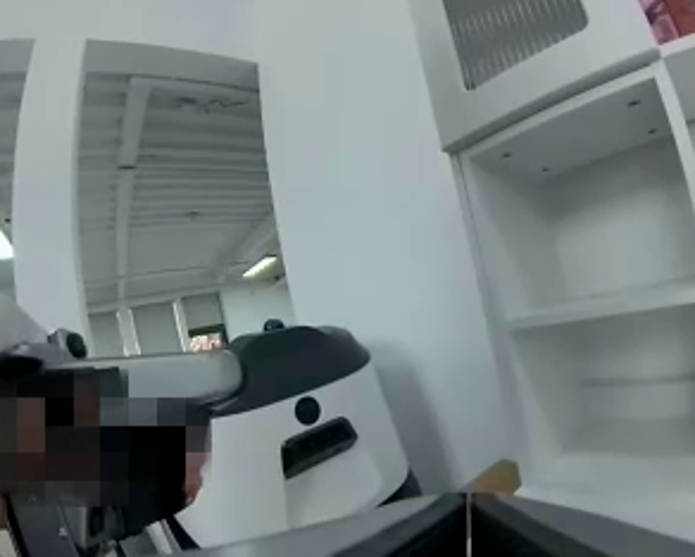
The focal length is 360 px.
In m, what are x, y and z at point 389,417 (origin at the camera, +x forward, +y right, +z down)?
(0.818, 0.086, 0.328)

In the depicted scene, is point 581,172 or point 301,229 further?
point 301,229

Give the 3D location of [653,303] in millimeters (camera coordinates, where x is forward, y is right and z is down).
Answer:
(279, 310, 22)

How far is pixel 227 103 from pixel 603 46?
2325mm

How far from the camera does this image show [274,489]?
60.3 cm

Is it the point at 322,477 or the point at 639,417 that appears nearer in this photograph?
the point at 639,417

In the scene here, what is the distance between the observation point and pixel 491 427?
2.426 ft

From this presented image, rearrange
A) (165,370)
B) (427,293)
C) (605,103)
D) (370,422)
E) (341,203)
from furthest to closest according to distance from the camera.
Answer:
(341,203) > (427,293) > (370,422) > (605,103) > (165,370)

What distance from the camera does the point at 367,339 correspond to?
112.1cm

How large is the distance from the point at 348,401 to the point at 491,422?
13.04 inches

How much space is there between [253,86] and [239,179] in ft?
4.796

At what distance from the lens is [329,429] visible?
690 mm

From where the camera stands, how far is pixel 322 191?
1.260 metres

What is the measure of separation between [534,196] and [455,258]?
0.882 ft

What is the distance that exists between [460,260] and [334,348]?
336mm

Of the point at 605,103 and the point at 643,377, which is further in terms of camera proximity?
the point at 643,377

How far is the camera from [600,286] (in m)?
0.507

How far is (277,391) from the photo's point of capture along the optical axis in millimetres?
660

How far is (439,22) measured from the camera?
1.509ft

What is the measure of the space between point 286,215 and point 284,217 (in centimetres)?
2.8

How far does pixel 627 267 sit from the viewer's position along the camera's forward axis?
46.7cm

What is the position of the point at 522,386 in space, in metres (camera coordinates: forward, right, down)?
(0.432, 0.230, 0.149)

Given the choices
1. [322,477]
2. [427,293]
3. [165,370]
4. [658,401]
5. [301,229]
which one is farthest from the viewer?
[301,229]
